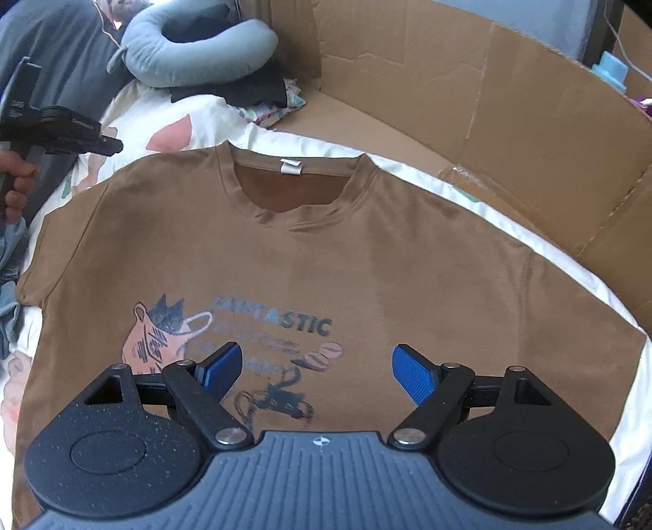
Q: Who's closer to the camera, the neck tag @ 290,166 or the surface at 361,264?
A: surface at 361,264
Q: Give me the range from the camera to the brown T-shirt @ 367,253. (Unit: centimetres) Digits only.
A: 30.5
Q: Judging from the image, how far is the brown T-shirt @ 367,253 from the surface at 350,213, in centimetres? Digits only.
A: 5.5
